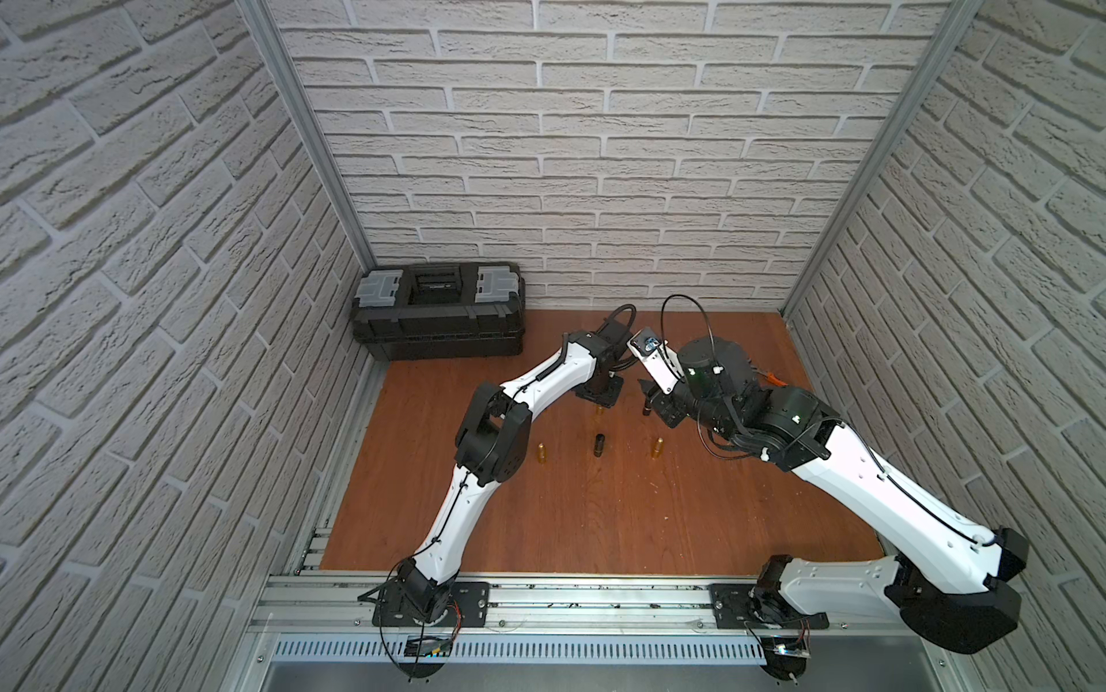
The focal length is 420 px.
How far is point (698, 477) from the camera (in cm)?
91.5
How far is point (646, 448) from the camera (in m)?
0.96
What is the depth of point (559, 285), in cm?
121.8
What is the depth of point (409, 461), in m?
0.94
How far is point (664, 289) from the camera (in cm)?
122.3
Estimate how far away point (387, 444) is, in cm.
96.3
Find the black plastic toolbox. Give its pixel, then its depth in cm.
(444, 309), 98.2 cm
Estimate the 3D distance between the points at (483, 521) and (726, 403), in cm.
58.7
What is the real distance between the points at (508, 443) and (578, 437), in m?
0.42
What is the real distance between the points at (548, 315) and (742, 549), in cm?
75.6
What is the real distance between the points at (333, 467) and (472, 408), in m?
0.58
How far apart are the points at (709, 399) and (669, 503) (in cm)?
47.8
